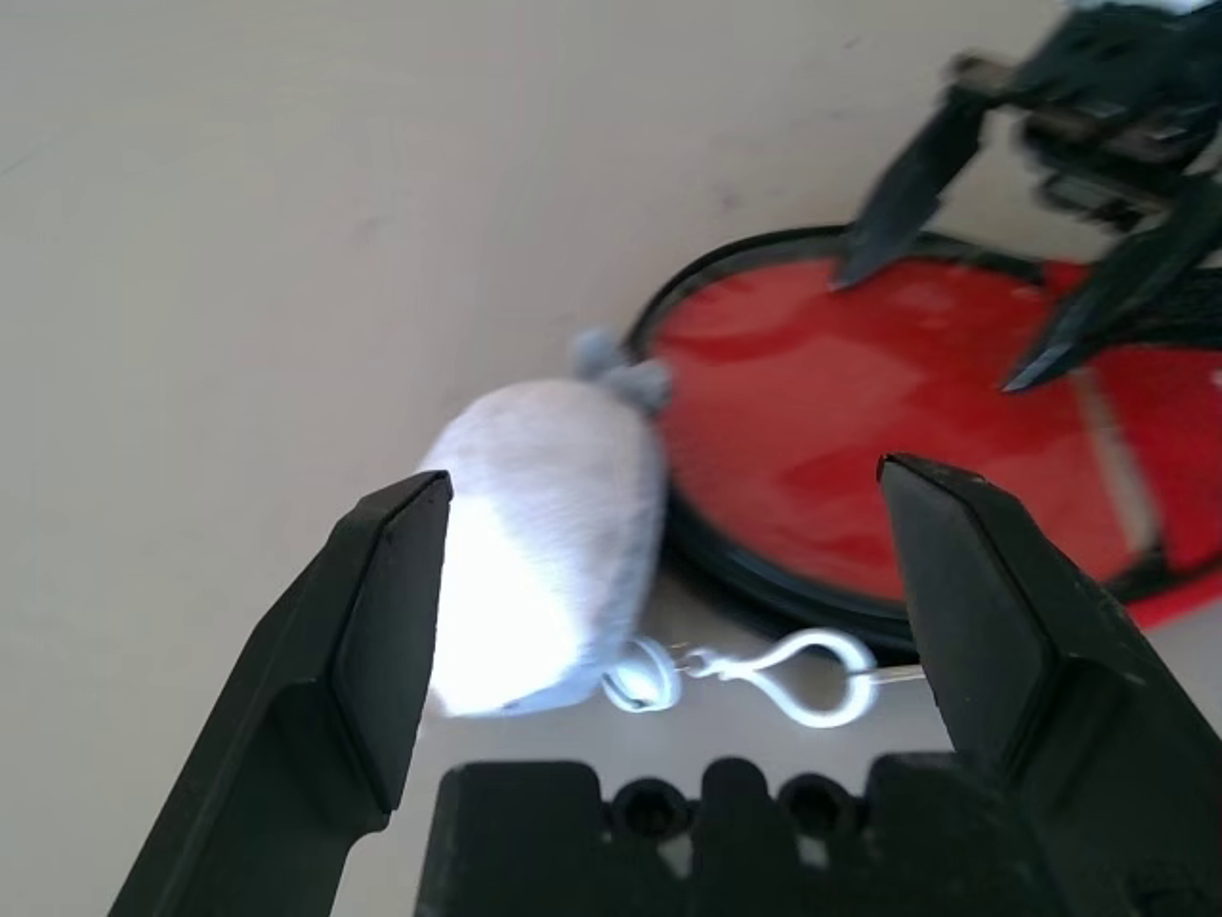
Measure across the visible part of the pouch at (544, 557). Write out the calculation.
Actual size ≈ 8.1 cm
Edges: (544, 379), (544, 709)
Size in pixels = 709 - 379 = 330 px
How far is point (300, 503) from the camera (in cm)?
25.0
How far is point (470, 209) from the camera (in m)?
0.357
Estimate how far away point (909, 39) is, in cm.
45.6
